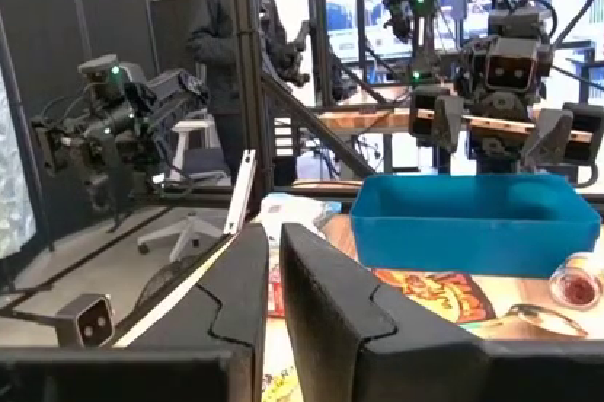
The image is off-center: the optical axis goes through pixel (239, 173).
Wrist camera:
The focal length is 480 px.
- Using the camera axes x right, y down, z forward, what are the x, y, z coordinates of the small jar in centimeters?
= (31.8, 10.2, 43.4)
